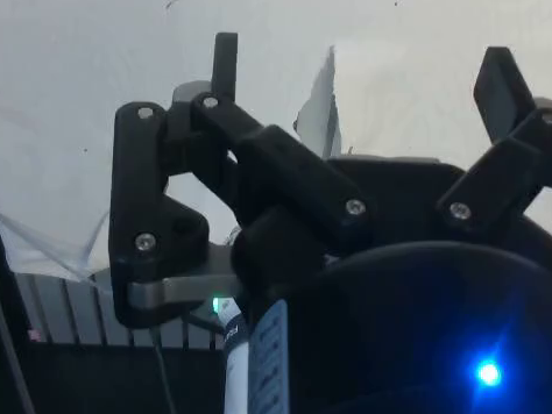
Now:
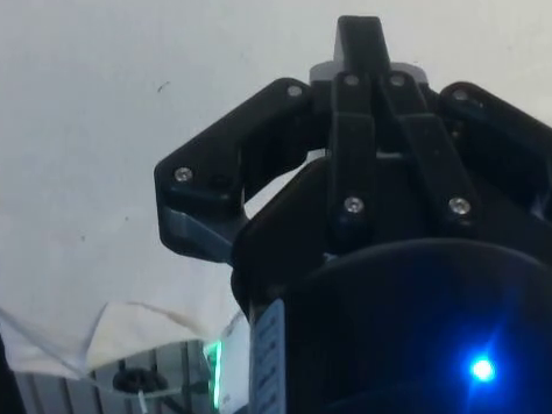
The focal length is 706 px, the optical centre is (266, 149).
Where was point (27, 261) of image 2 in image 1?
[29, 170]
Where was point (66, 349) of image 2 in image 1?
[68, 253]
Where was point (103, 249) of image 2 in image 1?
[105, 161]
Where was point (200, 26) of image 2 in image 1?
out of view
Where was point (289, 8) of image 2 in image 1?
out of view
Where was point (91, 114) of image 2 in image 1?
[97, 28]
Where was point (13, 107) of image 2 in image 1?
[16, 18]
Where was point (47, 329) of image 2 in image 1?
[48, 235]
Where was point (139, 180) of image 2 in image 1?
[144, 96]
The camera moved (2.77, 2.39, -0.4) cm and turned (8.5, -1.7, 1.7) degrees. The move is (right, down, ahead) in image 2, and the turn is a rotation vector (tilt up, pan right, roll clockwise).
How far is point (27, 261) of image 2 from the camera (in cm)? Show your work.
Match in image 1: (29, 170)
Lens distortion: small
Corrected for the turn = (29, 170) rotated by (-8.5, 1.7, -1.7) degrees = (51, 282)
Disparity in x = 51 - 27 = 24 px
Pixels from centre = 51 - 266 = -215 px
Depth = (focal length * move right - pixels from centre * move ahead) / disparity = (706 * 2.77 - (-215) * (-0.4)) / 24 = (1955.62 - 86) / 24 = 1869.62 / 24 = 77.9 cm
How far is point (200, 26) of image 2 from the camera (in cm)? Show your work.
Match in image 1: out of view, so can't triangulate
Depth by eye ≈ 60.1 cm
